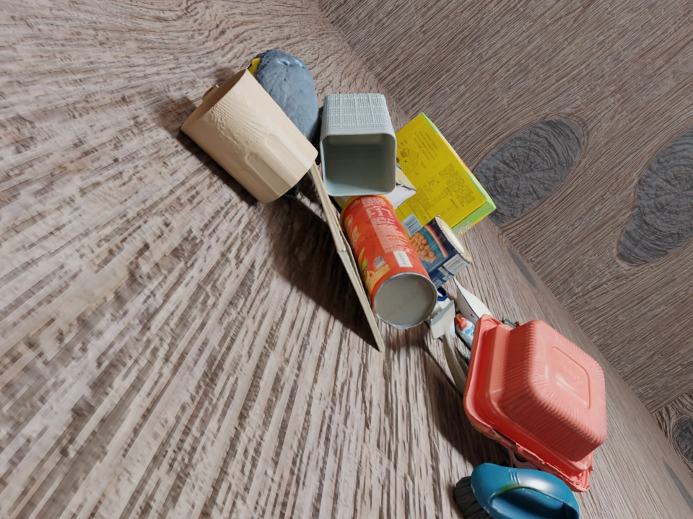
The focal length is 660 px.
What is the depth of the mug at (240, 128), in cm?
66.1
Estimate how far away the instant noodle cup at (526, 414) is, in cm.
73.6
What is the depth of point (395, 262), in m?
0.73
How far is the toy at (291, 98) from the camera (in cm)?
85.6
